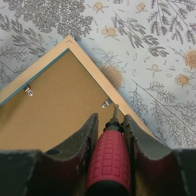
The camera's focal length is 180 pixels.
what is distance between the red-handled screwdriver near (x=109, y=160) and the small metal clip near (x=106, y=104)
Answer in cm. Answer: 18 centimeters.
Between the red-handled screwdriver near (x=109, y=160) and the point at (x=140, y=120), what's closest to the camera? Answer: The red-handled screwdriver near (x=109, y=160).
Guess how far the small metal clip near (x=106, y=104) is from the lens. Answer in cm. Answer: 27 centimeters.
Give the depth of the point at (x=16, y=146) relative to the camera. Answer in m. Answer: 0.28 meters.
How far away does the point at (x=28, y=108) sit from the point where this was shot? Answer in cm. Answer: 28 centimeters.
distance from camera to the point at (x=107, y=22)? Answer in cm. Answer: 28 centimeters.
